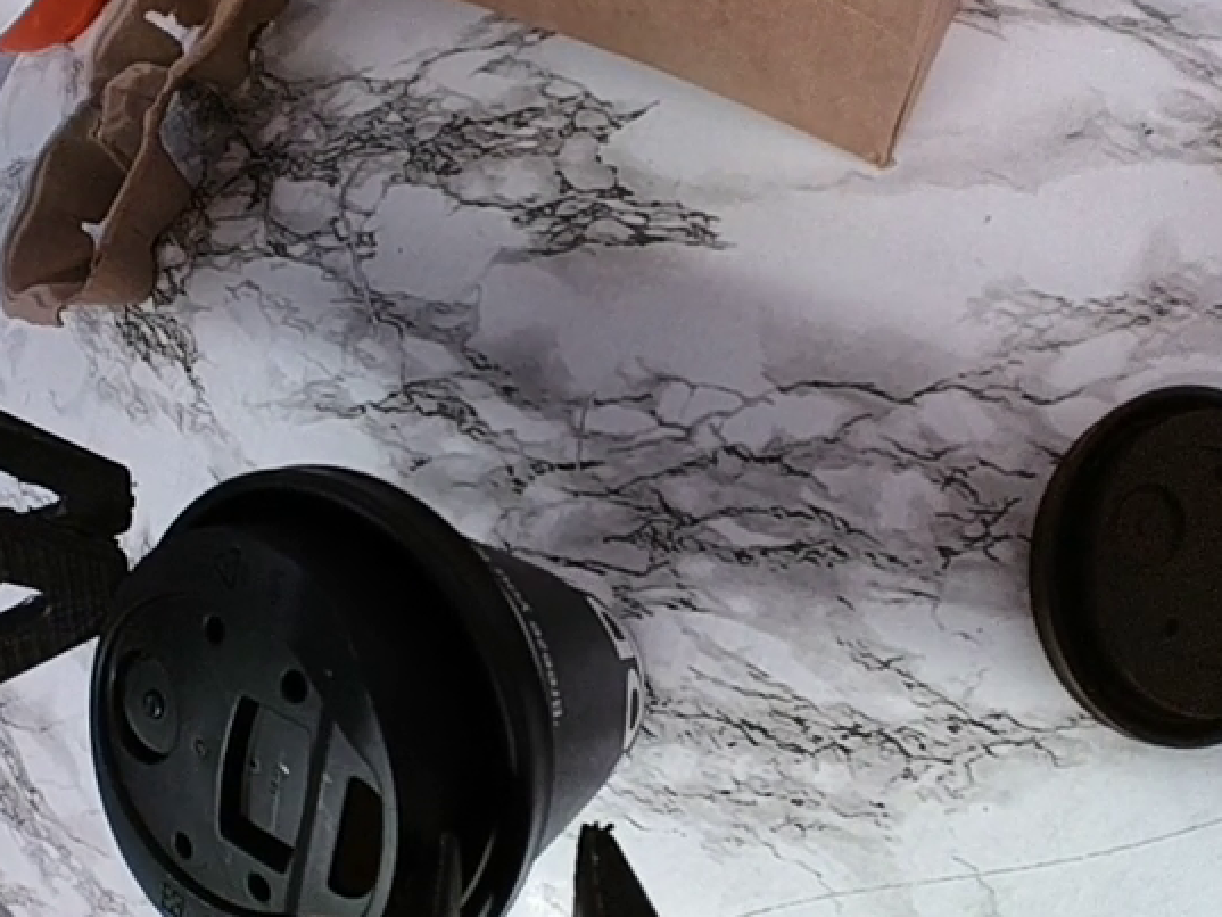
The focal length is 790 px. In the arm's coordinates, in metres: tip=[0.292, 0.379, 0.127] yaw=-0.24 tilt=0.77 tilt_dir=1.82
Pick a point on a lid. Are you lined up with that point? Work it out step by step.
Lid: pixel (1145, 519)
Spot straight below the gripper: (524, 865)
Gap right in the picture ≈ 0.118 m
Gap up in the picture ≈ 0.047 m
Picture right, in the arm's axes = (cos(yaw), sin(yaw)) = (cos(-0.24), sin(-0.24)) = (0.971, -0.238)
Picture up, in the arm's axes = (-sin(yaw), cos(yaw)) = (0.238, 0.971)
Move = gap right × picture right + gap up × picture up = 0.118 × (0.971, -0.238) + 0.047 × (0.238, 0.971) = (0.126, 0.018) m
Target = tip + move = (0.292, 0.379) + (0.126, 0.018) = (0.418, 0.397) m
Length of the move = √(0.126² + 0.018²) = 0.127 m
Lined up (within 0.02 m)? 0.127 ≥ 0.02, so no
